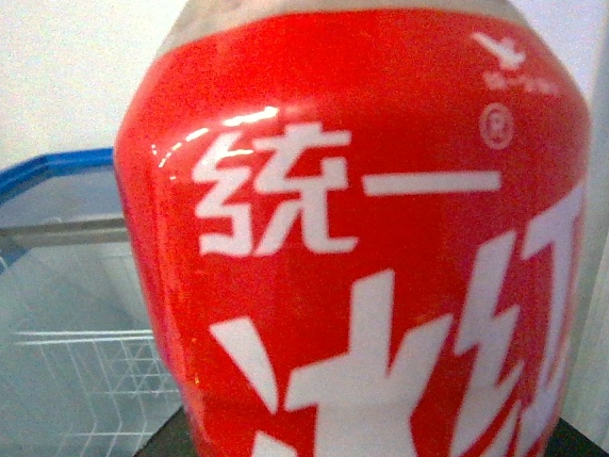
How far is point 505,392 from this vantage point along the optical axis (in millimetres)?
70

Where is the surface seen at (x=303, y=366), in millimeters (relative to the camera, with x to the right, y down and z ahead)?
(0, 20, 60)

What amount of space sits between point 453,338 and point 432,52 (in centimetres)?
4.2

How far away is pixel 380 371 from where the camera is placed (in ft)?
0.199

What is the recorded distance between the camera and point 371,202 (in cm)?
5.7

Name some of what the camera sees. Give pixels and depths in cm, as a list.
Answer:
- red-labelled drink bottle (363, 230): 5.7 cm

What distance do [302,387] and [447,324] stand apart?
23 millimetres

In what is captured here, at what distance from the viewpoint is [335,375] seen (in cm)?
6.0

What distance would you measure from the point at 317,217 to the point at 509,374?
0.135 ft

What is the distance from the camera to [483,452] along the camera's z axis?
0.069 metres

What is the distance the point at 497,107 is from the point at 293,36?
3.1 cm

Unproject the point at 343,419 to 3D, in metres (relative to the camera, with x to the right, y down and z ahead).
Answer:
(0.006, 0.027, 0.060)

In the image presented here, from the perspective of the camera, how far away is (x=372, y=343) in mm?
60

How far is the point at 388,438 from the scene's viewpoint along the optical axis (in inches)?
2.41

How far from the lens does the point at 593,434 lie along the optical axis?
709mm
